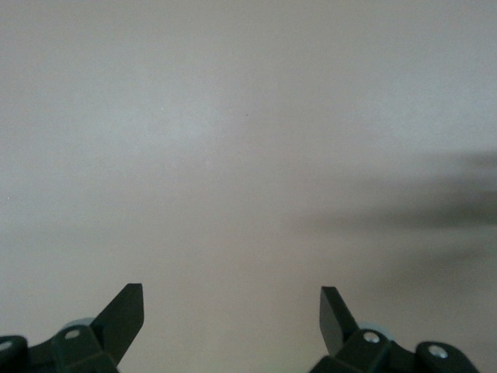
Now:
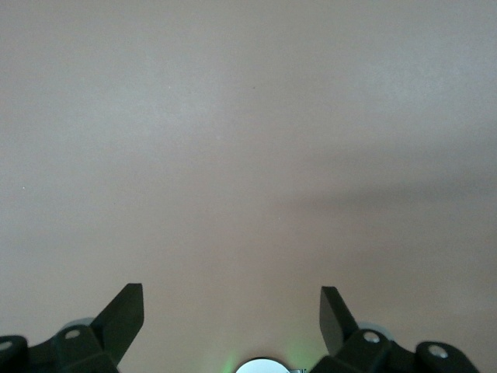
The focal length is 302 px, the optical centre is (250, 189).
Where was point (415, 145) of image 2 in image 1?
[410, 185]
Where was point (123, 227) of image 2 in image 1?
[104, 246]
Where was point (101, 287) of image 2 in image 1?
[76, 307]
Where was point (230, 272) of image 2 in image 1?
[210, 302]
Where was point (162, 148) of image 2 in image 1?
[150, 169]
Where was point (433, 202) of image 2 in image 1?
[428, 245]
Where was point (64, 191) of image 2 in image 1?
[48, 205]
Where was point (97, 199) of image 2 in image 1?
[80, 215]
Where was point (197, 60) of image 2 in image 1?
[192, 83]
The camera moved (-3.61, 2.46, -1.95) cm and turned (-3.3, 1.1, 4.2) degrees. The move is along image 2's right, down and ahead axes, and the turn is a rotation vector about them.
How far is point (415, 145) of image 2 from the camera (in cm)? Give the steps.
In image 1: (410, 185)
Lens distortion: small
Without the rotation = (410, 185) rotated by (3.3, -1.1, -4.2) degrees = (402, 156)
Disparity in x = 402 − 415 = -13 px
Pixels from centre = 402 − 250 = 152 px
Depth = (focal length × move right − pixels from centre × move ahead) ÷ disparity = (302 × (-3.61) − 152 × (-1.95)) ÷ (-13) = (-1090.22 − (-296.4)) ÷ (-13) = -793.82 ÷ (-13) = 61.1 cm
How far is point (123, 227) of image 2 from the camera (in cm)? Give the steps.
In image 1: (104, 246)
Lens distortion: small
Without the rotation = (104, 246) rotated by (3.3, -1.1, -4.2) degrees = (102, 239)
Disparity in x = 102 − 123 = -21 px
Pixels from centre = 102 − 250 = -148 px
Depth = (focal length × move right − pixels from centre × move ahead) ÷ disparity = (302 × (-3.61) − (-148) × (-1.95)) ÷ (-21) = (-1090.22 − 288.6) ÷ (-21) = -1378.82 ÷ (-21) = 65.7 cm
